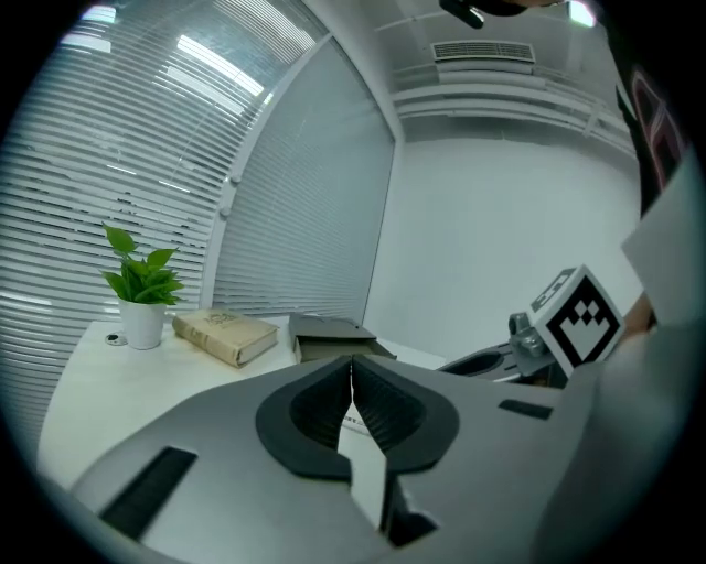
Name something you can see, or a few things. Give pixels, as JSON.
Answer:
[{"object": "slotted ceiling vent", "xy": [482, 52]}]

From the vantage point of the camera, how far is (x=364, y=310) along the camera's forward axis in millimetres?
1314

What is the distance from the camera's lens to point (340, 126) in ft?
2.32

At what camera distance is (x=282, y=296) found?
0.64 meters

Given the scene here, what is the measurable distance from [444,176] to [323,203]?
4.052 ft

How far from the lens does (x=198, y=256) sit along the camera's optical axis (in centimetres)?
35.8

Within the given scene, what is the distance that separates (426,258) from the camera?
1.23 meters

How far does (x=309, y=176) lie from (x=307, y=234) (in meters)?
0.25

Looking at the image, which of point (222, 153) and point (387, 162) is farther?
point (387, 162)

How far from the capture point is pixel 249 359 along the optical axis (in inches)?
11.38

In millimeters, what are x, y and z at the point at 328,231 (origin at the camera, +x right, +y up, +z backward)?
(-124, 242, -808)

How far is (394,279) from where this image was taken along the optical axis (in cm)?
129.7

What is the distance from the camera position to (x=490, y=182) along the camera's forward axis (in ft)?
3.54

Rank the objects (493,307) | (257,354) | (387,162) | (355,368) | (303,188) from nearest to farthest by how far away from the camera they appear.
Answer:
(355,368) → (257,354) → (303,188) → (493,307) → (387,162)

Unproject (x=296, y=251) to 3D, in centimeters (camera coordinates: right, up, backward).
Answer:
(-23.4, 11.8, -66.2)

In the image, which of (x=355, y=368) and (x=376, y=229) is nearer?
(x=355, y=368)

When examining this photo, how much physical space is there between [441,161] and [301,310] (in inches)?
69.54

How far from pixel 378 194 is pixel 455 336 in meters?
1.24
